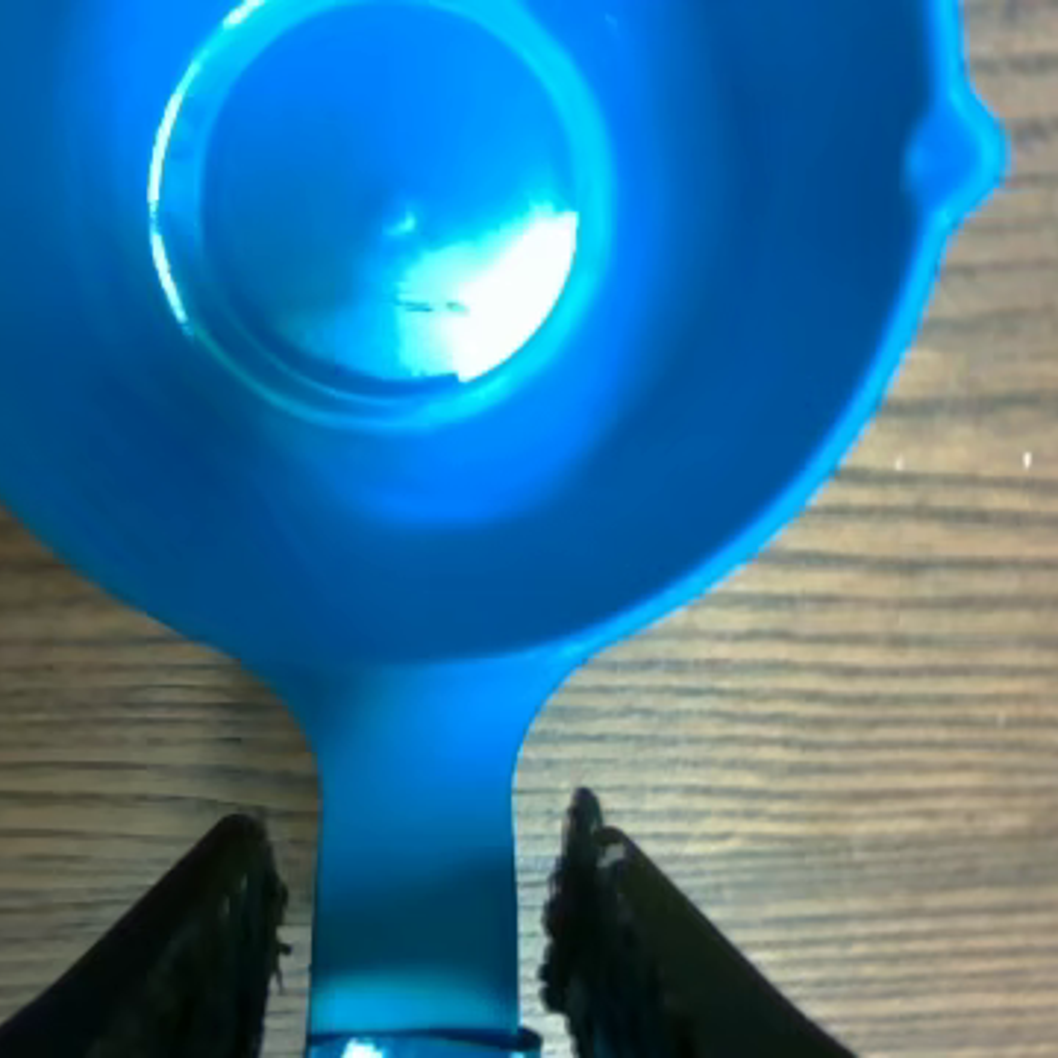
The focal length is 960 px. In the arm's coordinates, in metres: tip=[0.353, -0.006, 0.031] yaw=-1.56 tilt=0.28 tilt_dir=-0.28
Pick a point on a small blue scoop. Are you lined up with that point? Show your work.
Small blue scoop: pixel (401, 295)
Going straight down, the gripper lands at: (421, 869)
Offset right in the image ≈ 0.000 m
Offset up in the image ≈ 0.057 m
Image right, in the arm's axes = (cos(yaw), sin(yaw)) = (cos(-1.56), sin(-1.56)) = (0.011, -1.000)
Image up, in the arm's axes = (-sin(yaw), cos(yaw)) = (1.000, 0.011)
Move = offset right · image right + offset up · image up = 0.000 · (0.011, -1.000) + 0.057 · (1.000, 0.011) = (0.057, 0.001) m
Goal = tip + move = (0.353, -0.006) + (0.057, 0.001) = (0.410, -0.005) m
Length of the move = √(0.057² + 0.001²) = 0.057 m
Lined up (within 0.02 m)? 0.057 ≥ 0.02, so no
